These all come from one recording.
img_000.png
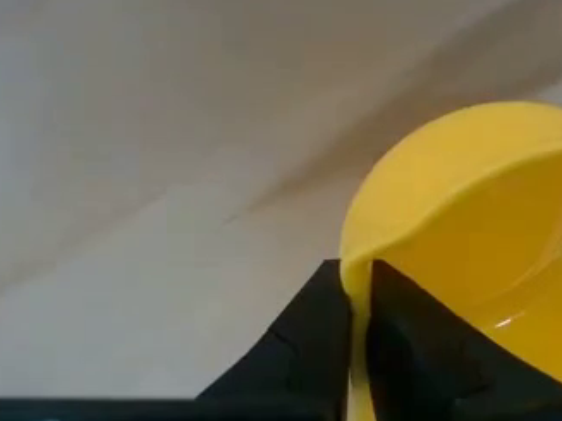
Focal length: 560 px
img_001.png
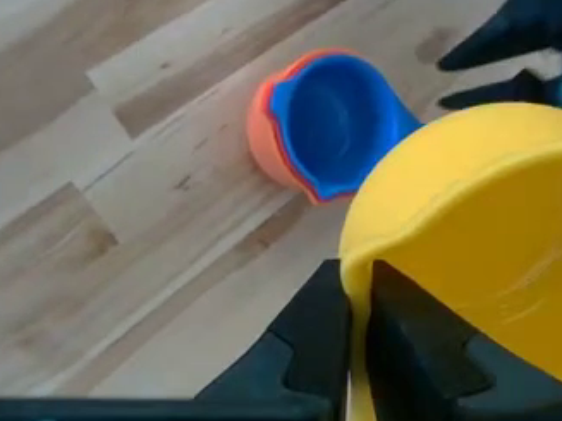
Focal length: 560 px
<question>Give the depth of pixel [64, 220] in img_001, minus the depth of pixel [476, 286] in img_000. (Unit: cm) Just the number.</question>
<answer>17.5</answer>
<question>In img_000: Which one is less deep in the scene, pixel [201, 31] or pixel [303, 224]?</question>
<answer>pixel [201, 31]</answer>
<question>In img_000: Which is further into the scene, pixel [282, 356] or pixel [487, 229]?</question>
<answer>pixel [487, 229]</answer>
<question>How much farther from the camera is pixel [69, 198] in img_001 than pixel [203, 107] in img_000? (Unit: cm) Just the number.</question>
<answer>17.1</answer>
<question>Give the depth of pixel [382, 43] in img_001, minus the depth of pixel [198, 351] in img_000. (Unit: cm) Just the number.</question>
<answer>21.7</answer>
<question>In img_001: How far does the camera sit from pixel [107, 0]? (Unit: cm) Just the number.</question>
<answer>31.1</answer>
